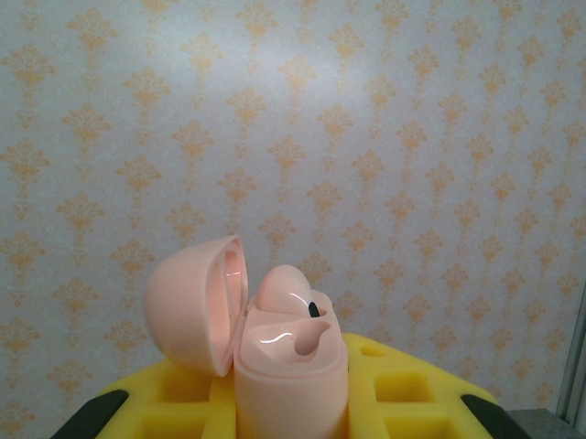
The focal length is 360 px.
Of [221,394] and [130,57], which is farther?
[130,57]

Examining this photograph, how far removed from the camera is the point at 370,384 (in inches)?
2.51

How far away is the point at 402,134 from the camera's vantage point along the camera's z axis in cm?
61.3

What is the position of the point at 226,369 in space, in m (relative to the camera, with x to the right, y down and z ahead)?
(-0.011, 0.026, 0.062)

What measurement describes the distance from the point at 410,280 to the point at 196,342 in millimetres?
657

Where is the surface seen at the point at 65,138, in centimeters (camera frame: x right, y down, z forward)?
(-30.5, -11.2, 48.9)

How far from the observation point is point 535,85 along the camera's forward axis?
2.179ft

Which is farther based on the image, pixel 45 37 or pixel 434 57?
pixel 434 57

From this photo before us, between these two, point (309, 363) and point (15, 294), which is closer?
point (309, 363)

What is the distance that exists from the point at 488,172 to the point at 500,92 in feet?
0.47

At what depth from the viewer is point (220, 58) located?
524mm

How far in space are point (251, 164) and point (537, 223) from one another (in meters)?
0.59

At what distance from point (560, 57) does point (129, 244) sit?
2.726 ft

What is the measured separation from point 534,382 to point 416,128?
62.2 centimetres

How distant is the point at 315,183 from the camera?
588 mm

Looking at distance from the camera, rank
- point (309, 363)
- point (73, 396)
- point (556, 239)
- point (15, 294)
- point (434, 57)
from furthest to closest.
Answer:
1. point (556, 239)
2. point (434, 57)
3. point (73, 396)
4. point (15, 294)
5. point (309, 363)

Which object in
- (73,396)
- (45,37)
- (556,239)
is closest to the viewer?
(45,37)

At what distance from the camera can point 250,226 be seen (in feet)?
1.87

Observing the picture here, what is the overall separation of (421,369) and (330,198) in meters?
0.54

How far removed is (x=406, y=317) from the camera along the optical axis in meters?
0.67

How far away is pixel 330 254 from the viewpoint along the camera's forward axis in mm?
613

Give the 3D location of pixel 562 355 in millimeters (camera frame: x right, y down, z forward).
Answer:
(603, 297, 785)

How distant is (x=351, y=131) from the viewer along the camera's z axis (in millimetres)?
590
